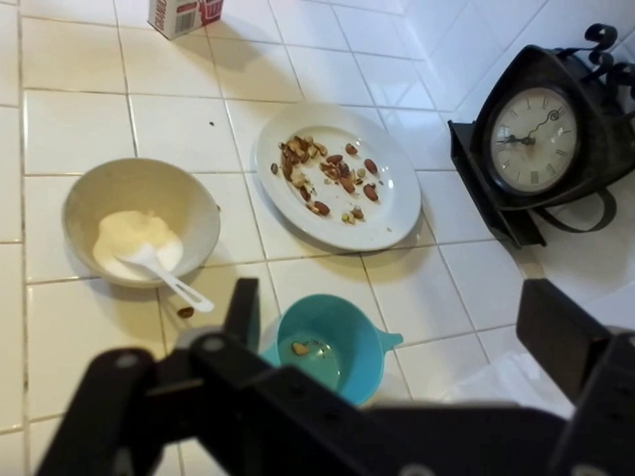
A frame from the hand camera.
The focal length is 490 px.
The spot at (x=586, y=182) appears at a camera distance of 51.9 cm.
The spot at (x=324, y=270) appears at a camera distance of 50.3 cm.
The spot at (x=3, y=205) appears at a camera distance of 41.7 cm.
The spot at (x=5, y=342) appears at a camera distance of 36.4 cm.
The spot at (x=412, y=61) appears at a camera distance of 75.8 cm.
The spot at (x=13, y=117) appears at a camera distance of 46.3 cm.
Relative to the camera, the spot at (x=93, y=32) sits at a depth of 55.2 cm.
A straight line from the spot at (x=3, y=205) to the spot at (x=13, y=117) would be 10.2 cm long.
